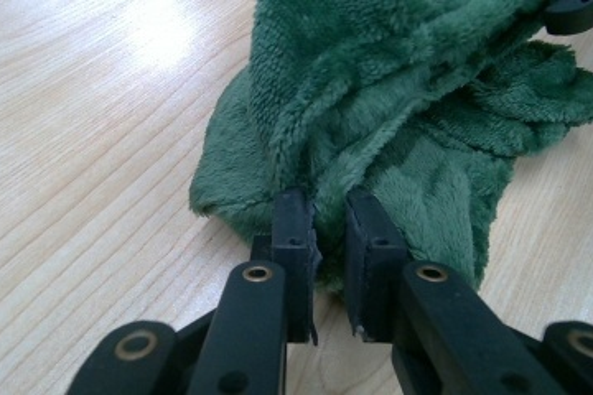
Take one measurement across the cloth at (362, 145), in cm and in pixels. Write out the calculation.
Real span ≈ 12.6 cm
Opposite edges: (205, 145), (547, 145)
Span in the image = 547 − 205 = 342 px
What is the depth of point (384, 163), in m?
0.11
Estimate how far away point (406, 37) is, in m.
0.11
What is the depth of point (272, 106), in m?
0.11
